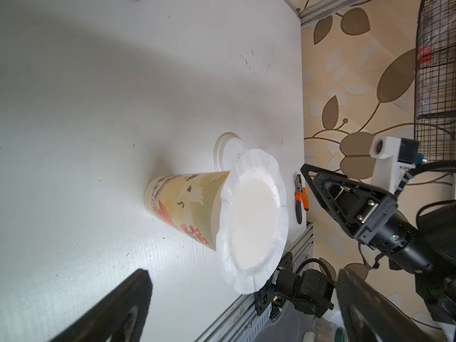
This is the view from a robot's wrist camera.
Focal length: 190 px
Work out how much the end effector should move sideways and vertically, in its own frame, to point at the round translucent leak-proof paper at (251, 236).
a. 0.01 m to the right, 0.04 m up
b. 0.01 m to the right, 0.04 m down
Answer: b
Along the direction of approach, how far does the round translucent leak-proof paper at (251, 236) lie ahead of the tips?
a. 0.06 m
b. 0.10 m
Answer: a
